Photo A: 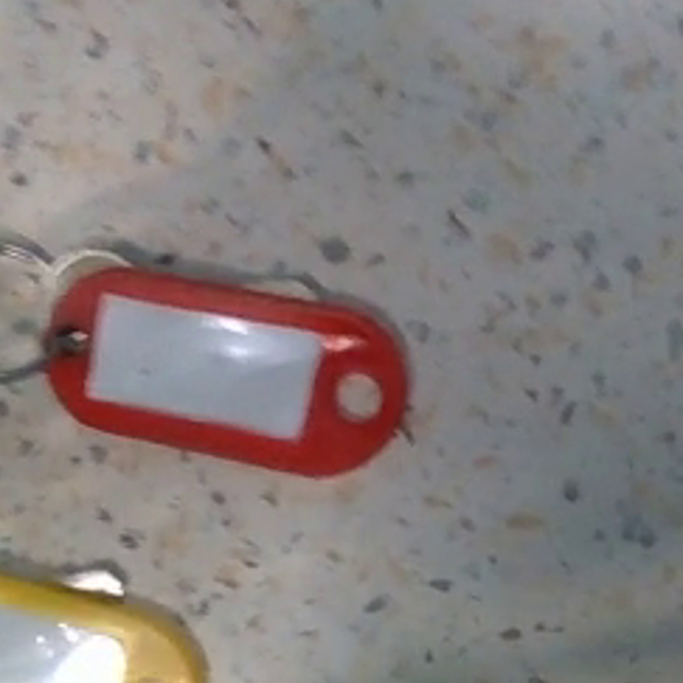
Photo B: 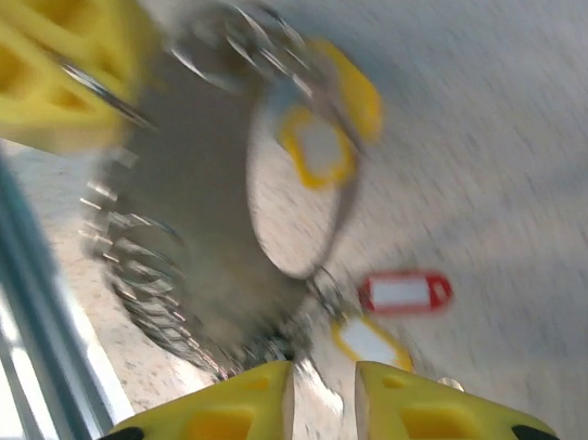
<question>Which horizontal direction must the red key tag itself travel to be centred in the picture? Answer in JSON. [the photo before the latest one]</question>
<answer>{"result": "right"}</answer>
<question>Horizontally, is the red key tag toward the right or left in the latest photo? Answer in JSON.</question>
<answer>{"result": "right"}</answer>
